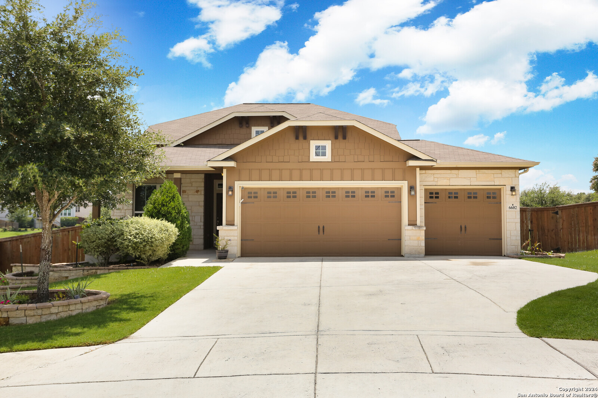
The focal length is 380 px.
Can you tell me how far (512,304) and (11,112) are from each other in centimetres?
869

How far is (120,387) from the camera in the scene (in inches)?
152

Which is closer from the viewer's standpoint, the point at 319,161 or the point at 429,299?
the point at 429,299

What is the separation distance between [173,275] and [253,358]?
5639 mm

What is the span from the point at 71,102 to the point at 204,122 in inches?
442

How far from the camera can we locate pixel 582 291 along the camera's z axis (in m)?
6.56

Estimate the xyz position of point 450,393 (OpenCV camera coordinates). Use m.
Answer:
(1.40, 1.80, 3.52)

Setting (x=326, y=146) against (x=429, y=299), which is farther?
(x=326, y=146)

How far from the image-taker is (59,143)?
6.67 metres

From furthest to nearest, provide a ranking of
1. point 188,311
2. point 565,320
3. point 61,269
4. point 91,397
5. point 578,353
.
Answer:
point 61,269 > point 188,311 > point 565,320 > point 578,353 > point 91,397

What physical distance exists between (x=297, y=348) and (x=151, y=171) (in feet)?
17.4

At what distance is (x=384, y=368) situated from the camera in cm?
407

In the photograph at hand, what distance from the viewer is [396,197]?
12438 millimetres

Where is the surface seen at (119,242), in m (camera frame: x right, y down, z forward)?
(-5.06, 1.23, 10.77)

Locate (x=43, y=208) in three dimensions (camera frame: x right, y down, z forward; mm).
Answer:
(-4783, 178, 7129)

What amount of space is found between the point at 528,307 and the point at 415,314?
1.85 metres

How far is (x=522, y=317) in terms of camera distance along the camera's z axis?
18.5ft

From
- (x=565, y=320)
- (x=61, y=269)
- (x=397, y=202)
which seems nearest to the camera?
(x=565, y=320)

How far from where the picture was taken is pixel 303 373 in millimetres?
3986

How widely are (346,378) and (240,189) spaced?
9175 millimetres

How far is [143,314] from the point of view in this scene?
6.45 metres

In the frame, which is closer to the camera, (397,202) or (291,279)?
(291,279)

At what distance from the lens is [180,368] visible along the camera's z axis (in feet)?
14.0
